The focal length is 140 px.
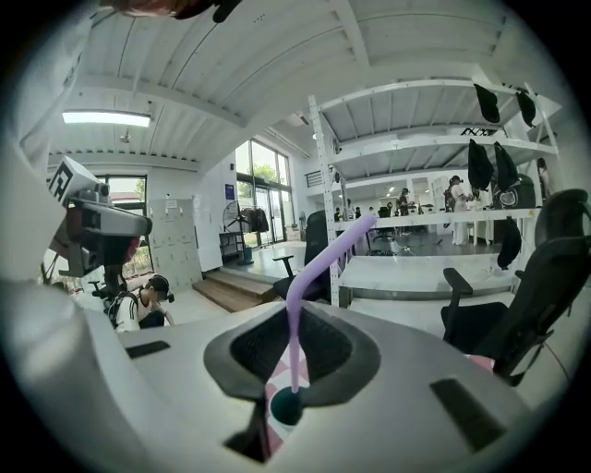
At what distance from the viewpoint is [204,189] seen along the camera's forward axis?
299.0cm

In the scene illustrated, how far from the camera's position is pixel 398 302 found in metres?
1.09

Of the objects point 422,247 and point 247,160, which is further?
point 247,160

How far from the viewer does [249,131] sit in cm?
187.2

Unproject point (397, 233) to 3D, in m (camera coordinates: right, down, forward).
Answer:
(3.408, -0.025, 4.069)

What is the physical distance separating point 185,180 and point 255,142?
321.6 cm

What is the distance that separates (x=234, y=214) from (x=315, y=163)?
14.872 ft

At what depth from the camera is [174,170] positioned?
2.38 meters

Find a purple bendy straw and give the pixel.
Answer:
[304, 286]

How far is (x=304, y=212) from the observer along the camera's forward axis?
241.75 inches

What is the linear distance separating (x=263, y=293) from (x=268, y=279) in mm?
338

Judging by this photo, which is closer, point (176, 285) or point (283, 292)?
point (283, 292)

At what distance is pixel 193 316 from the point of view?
146.9 centimetres

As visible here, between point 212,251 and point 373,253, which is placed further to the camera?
point 212,251

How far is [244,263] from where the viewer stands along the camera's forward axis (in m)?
2.97

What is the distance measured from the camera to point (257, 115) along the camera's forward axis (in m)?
1.65

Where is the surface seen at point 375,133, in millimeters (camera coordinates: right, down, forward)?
(757, -962, 1050)

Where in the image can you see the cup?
[283,410]

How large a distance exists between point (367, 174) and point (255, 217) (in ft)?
11.60
